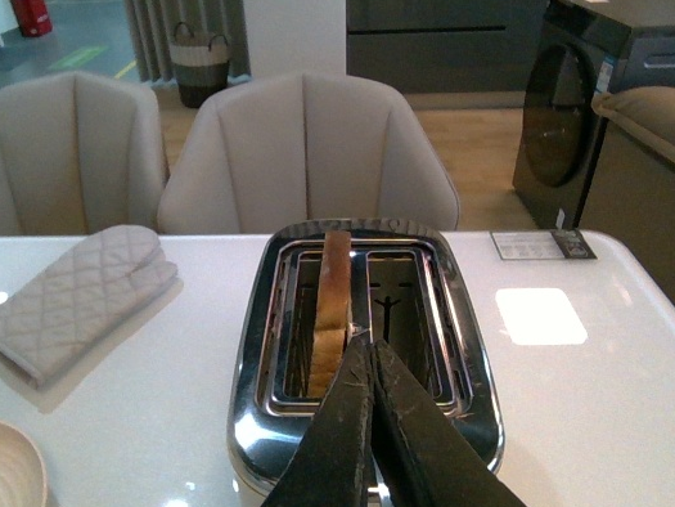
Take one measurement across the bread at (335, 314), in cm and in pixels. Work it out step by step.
Real size: about 2.1 cm
Opposite edges: (316, 313), (350, 316)
Size in pixels = sqrt((350 - 316)^2 + (316 - 313)^2) = 34 px
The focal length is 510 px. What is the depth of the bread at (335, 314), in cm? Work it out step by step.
Depth = focal length * real size / size in pixels = 510 * 2.1 / 34 = 31.5 cm
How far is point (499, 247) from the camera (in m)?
0.74
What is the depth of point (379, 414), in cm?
8.3
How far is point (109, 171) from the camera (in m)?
0.95
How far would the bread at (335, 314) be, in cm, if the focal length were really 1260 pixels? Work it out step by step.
Depth = focal length * real size / size in pixels = 1260 * 2.1 / 34 = 77.8 cm
